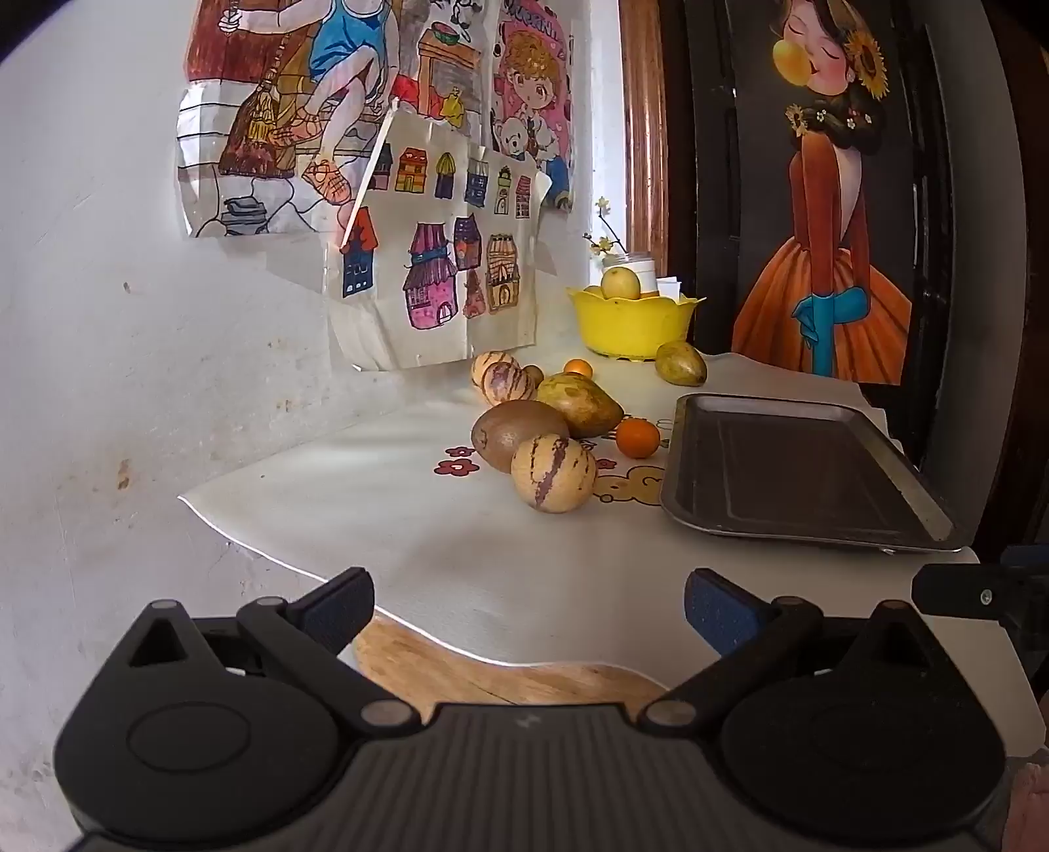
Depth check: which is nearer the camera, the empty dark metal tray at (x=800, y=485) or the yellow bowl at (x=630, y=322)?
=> That would be the empty dark metal tray.
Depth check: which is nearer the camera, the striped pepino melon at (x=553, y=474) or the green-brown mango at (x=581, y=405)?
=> That would be the striped pepino melon.
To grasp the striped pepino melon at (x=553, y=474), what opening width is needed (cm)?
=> Just about 4.6 centimetres.
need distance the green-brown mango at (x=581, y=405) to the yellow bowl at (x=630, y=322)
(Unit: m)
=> That's roughly 0.329 metres.
